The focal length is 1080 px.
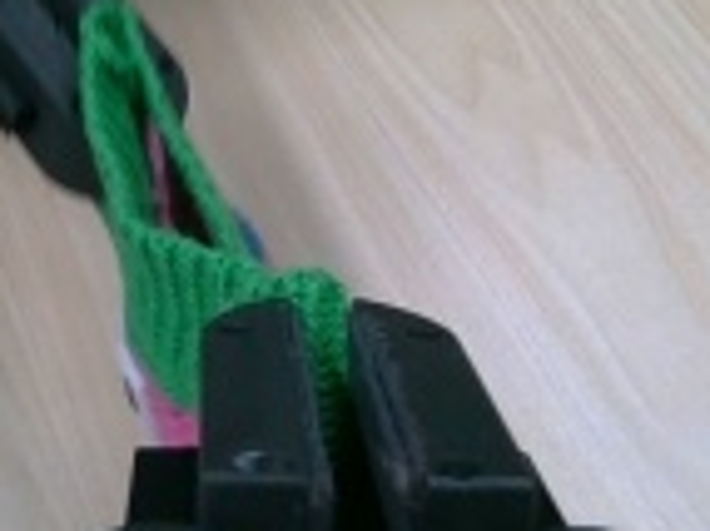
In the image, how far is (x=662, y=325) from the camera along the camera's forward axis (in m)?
0.299

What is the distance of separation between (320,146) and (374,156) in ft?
0.056

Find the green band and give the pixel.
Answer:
(136, 156)

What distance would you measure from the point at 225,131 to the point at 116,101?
0.155 meters

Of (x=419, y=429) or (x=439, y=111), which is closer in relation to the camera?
(x=419, y=429)

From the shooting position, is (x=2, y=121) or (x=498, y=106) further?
(x=498, y=106)

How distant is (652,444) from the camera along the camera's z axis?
0.278m

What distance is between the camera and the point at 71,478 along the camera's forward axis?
26.9 centimetres

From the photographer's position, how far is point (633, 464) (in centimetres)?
27.5

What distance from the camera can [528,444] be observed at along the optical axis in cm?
27.7

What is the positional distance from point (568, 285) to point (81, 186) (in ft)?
0.514

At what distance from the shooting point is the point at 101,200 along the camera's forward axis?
19.1 cm

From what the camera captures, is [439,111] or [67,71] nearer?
[67,71]

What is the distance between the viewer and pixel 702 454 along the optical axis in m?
0.277

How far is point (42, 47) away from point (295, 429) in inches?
5.05

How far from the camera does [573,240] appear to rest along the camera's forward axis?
1.031 ft

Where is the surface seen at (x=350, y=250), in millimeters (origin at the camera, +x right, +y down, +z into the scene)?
(-2, -4, 313)

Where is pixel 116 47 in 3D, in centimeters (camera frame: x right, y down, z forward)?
(-4.2, -3.8, 18.6)
